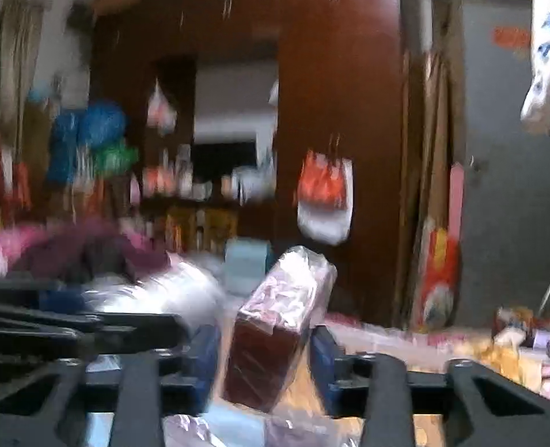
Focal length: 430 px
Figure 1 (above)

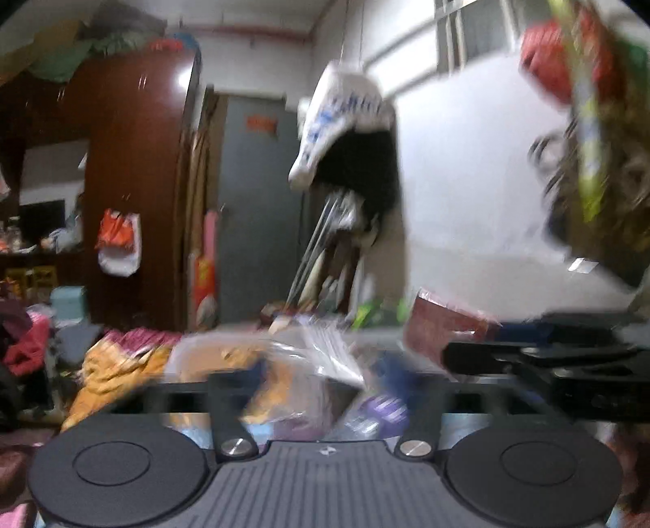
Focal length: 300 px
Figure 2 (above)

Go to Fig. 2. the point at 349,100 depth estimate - 3.7 ft
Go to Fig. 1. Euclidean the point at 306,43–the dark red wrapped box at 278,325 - 8.7 ft
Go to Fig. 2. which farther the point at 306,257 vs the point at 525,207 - the point at 306,257
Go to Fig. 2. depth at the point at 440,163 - 3.4 ft
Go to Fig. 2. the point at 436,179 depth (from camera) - 3.5 ft
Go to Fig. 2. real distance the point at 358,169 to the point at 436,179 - 1.1 ft
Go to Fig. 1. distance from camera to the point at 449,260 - 7.9 ft
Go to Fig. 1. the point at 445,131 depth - 8.3 ft
